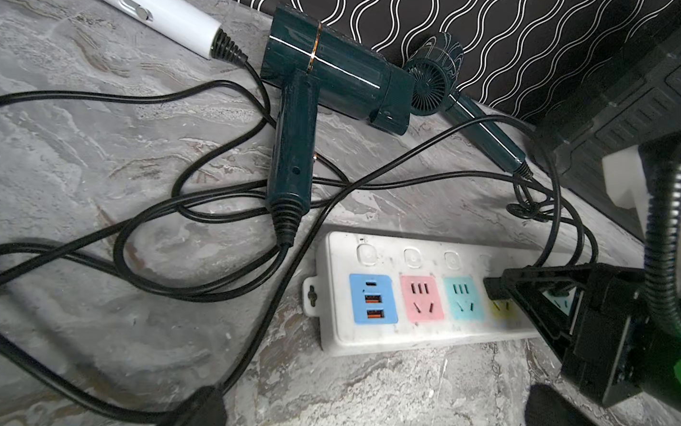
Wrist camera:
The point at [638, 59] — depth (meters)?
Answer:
about 0.342 meters
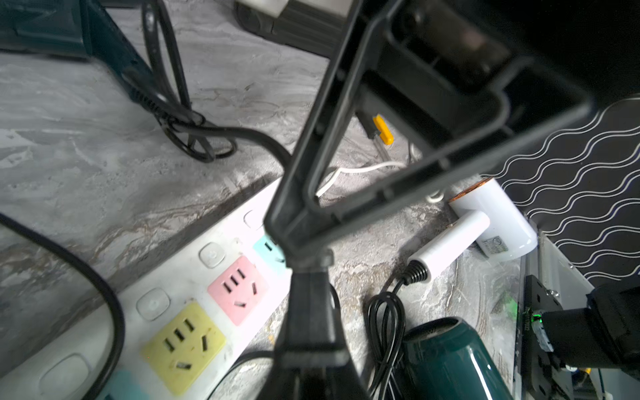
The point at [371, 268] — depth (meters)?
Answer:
about 0.260 meters
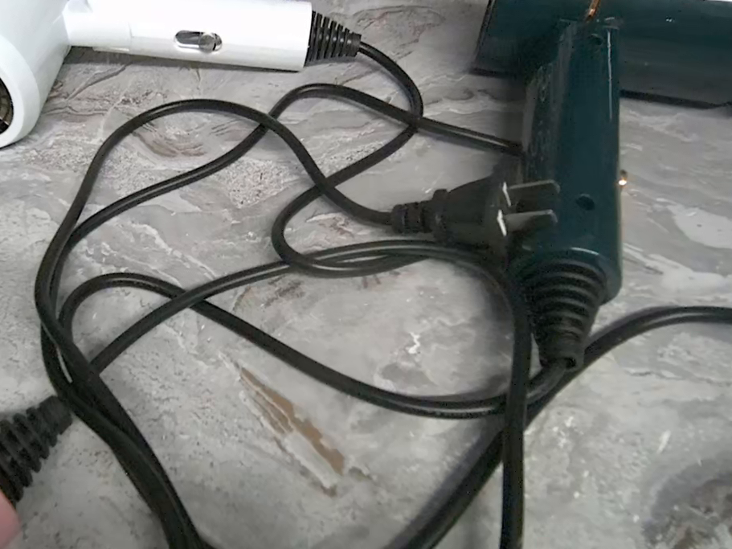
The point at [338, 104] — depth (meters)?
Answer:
about 0.290 meters
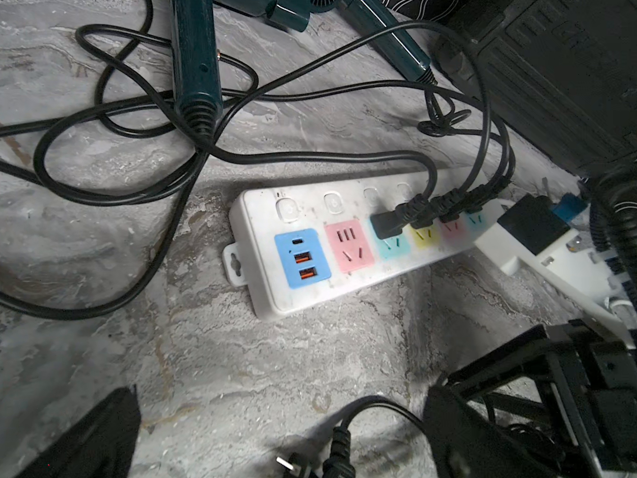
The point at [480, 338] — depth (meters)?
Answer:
about 0.317 meters
